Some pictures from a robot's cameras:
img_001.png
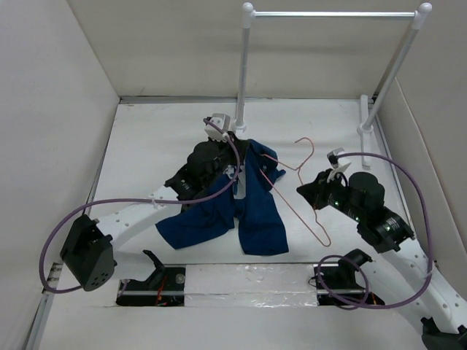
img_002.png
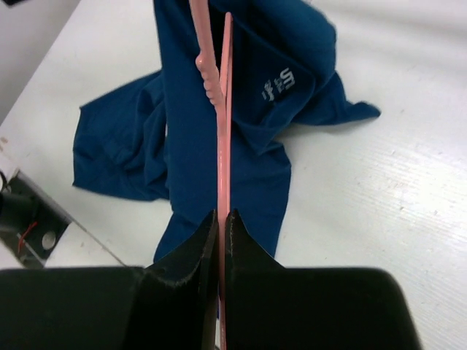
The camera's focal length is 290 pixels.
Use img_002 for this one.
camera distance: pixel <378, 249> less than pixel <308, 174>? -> yes
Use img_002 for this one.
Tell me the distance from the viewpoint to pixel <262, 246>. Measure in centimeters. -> 35 cm
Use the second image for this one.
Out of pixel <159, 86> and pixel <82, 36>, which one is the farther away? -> pixel <82, 36>
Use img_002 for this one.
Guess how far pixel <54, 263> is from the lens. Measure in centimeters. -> 47 cm
